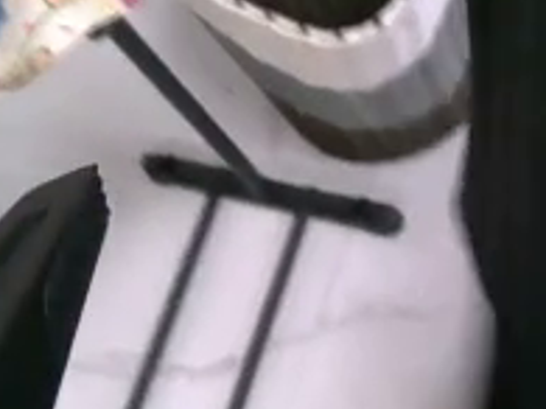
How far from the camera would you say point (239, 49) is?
1.057m

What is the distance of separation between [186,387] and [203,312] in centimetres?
10.6

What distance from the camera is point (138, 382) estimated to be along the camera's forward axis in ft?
4.190

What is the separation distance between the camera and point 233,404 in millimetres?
1217

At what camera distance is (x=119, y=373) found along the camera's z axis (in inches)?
51.09

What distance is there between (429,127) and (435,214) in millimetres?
133

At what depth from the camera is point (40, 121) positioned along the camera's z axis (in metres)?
1.522

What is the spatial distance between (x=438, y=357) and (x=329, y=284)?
183 millimetres

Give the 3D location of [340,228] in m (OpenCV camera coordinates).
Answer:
(0.097, 0.034, 1.264)

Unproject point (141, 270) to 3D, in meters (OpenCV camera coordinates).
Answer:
(-0.184, 0.096, 1.350)

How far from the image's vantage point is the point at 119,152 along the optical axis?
1438 millimetres

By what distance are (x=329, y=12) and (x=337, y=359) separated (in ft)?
1.749

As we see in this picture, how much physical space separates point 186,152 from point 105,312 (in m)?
0.261

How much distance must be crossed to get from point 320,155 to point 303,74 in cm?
36.4

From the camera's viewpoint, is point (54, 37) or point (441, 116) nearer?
point (54, 37)

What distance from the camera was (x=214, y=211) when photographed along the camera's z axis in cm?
133.6

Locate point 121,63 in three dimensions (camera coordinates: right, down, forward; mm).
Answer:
(-235, -226, 1502)

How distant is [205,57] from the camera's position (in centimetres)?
144.4

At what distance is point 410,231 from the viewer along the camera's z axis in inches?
48.42
